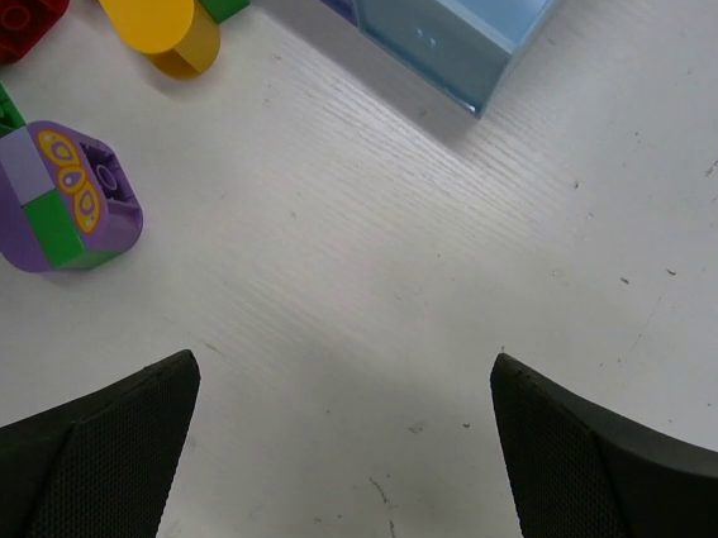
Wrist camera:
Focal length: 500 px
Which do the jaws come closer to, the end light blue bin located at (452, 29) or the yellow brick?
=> The end light blue bin is closer.
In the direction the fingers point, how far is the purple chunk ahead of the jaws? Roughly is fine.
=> 10 cm along the approach axis.
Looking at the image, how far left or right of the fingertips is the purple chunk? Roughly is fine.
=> Probably 13 cm left.
